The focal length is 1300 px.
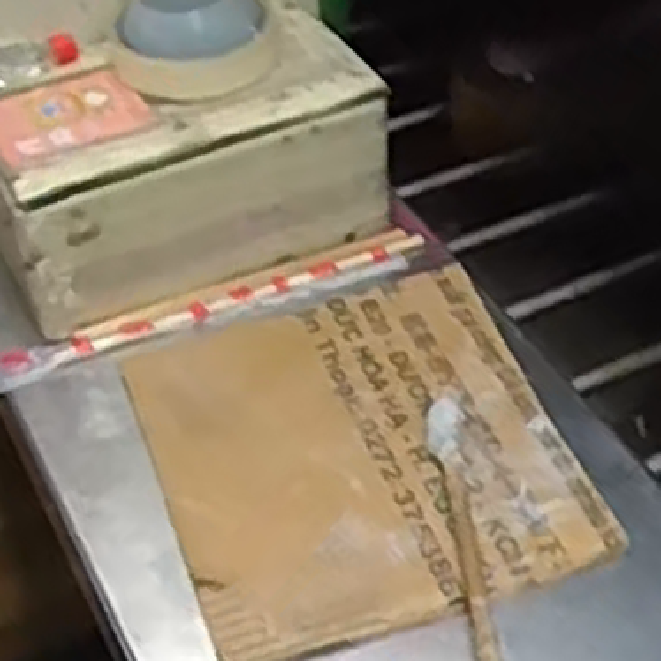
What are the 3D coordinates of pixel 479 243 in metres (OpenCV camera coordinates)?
(0.089, -0.052, 0.774)

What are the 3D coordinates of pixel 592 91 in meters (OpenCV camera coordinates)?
(0.167, -0.152, 0.823)

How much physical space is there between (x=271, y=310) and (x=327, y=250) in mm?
47

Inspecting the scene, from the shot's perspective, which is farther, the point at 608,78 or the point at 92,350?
the point at 608,78

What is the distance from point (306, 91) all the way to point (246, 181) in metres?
0.058

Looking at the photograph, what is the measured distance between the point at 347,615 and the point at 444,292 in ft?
0.667

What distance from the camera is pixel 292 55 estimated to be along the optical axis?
2.224ft

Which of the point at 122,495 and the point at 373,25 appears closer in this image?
the point at 122,495

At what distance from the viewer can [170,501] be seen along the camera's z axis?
560 mm

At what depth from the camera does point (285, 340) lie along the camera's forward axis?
645 millimetres

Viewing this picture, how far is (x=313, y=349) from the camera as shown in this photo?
63.5 centimetres

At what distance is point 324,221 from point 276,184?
0.037 metres

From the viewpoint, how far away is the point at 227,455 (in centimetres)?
58.6

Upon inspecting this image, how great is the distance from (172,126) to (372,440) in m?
0.186

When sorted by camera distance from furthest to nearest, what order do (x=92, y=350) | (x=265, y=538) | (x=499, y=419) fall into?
(x=92, y=350)
(x=499, y=419)
(x=265, y=538)

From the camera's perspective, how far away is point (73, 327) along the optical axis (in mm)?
651

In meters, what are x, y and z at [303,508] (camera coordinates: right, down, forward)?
(-0.012, 0.075, 0.553)

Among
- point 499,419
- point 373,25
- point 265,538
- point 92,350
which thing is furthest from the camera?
point 373,25

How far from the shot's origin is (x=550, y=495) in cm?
56.0

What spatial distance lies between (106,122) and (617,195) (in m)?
0.328

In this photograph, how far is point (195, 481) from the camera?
571mm

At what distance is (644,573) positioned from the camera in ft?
1.756
